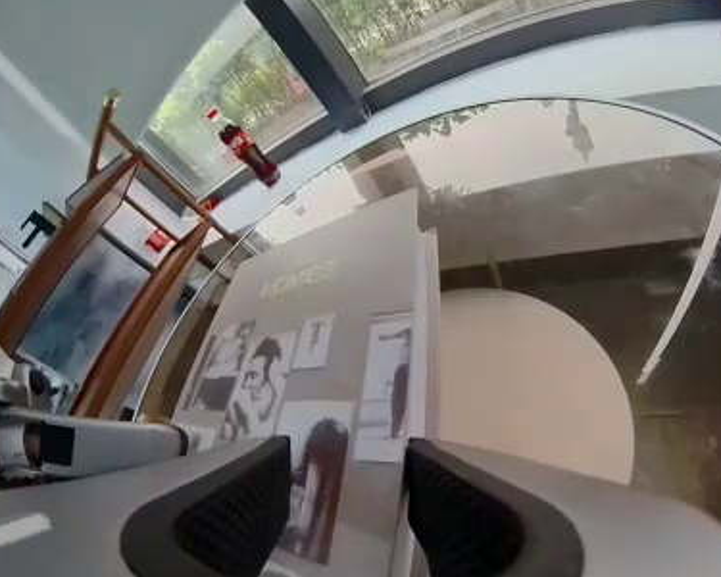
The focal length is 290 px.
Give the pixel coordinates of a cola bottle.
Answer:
[248, 149]

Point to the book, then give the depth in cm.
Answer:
(312, 333), 13.4 cm

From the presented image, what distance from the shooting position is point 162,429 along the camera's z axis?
140 millimetres

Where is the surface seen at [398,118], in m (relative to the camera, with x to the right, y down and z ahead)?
(0.080, -0.347, 0.547)

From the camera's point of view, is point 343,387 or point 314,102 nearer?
point 343,387

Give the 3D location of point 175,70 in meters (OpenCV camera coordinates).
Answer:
(-0.440, -0.531, 0.535)

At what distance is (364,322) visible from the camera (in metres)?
0.127

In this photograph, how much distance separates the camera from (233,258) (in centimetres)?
39.6

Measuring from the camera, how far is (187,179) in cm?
110.0

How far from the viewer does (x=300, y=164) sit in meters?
0.707

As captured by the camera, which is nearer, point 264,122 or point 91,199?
point 91,199

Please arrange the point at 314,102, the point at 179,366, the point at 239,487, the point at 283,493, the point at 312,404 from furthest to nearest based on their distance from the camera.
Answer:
the point at 314,102
the point at 179,366
the point at 312,404
the point at 283,493
the point at 239,487

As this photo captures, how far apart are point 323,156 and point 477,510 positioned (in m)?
0.694

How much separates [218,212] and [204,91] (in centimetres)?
40.6

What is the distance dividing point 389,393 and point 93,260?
1219 millimetres

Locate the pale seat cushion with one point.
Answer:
(539, 374)

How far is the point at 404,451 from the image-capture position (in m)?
0.099

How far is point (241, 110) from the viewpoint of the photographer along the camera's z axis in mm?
790

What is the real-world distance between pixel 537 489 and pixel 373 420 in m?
0.062

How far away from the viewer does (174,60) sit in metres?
0.514
